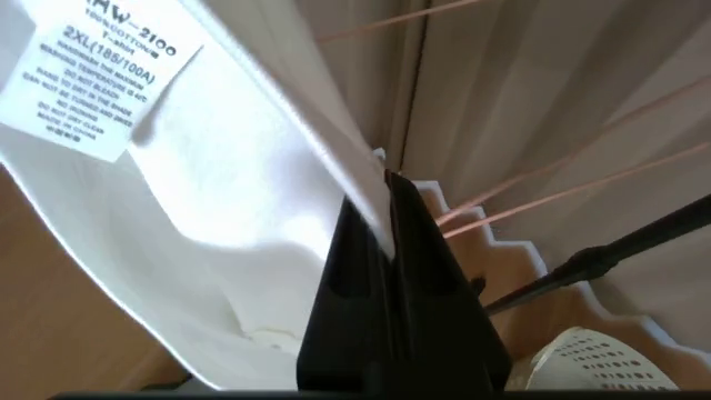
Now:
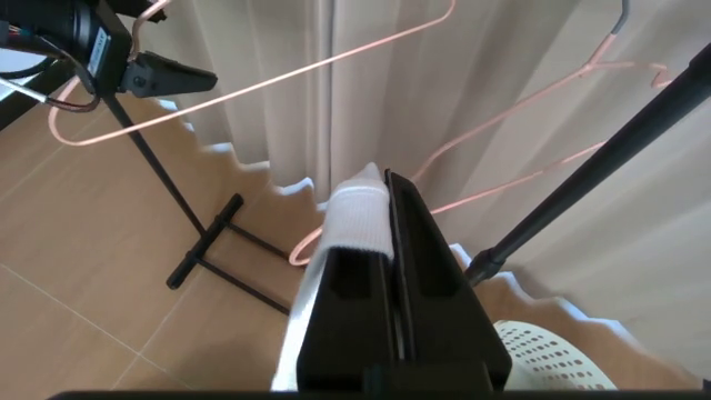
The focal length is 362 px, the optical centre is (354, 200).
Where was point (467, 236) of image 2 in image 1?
[544, 233]
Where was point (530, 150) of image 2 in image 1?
[644, 146]
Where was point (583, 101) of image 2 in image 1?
out of view
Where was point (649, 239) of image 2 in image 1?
out of view
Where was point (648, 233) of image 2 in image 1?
out of view
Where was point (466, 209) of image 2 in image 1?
[550, 204]
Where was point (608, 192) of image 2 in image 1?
out of view
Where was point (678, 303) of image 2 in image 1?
out of view
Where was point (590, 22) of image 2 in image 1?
out of view
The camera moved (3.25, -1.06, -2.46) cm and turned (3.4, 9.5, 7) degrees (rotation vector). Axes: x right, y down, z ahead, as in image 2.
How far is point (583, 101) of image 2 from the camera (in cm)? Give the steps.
In image 1: out of view, so can't triangulate
Estimated depth ≈ 67.5 cm
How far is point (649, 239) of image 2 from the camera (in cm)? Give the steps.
In image 1: out of view, so can't triangulate
Estimated depth ≈ 80.7 cm
